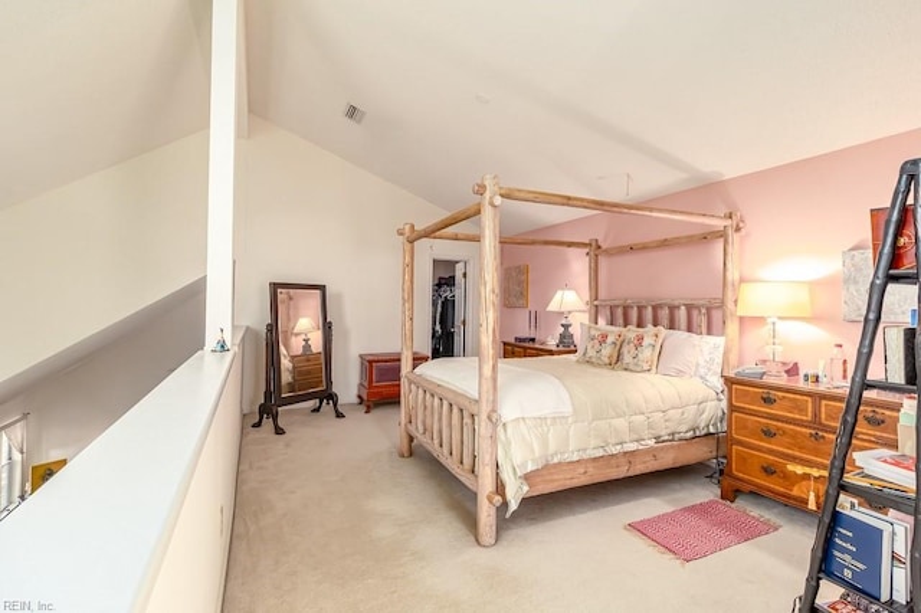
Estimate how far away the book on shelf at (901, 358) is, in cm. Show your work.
Endpoints: (901, 324), (901, 384)
Real size ≈ 16.7 cm
Apparent size = 384 - 324 = 60 px
Focal length ≈ 450 px
Distance from the camera = focal length * real size / apparent size = 450 * 16.7 / 60 = 125.2 cm
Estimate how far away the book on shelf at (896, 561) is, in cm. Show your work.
Endpoints: (864, 507), (905, 604)
Real size ≈ 27.9 cm
Apparent size = sqrt((905 - 864)^2 + (604 - 507)^2) = 105 px
Distance from the camera = focal length * real size / apparent size = 450 * 27.9 / 105 = 119.6 cm
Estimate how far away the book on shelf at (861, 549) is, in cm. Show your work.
Endpoints: (836, 509), (890, 599)
Real size ≈ 29.2 cm
Apparent size = sqrt((890 - 836)^2 + (599 - 509)^2) = 105 px
Distance from the camera = focal length * real size / apparent size = 450 * 29.2 / 105 = 125.1 cm
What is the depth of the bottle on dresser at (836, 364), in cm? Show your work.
Endpoints: (836, 342), (837, 386)
Real size ≈ 27.1 cm
Apparent size = sqrt((837 - 836)^2 + (386 - 342)^2) = 44 px
Distance from the camera = focal length * real size / apparent size = 450 * 27.1 / 44 = 277.2 cm
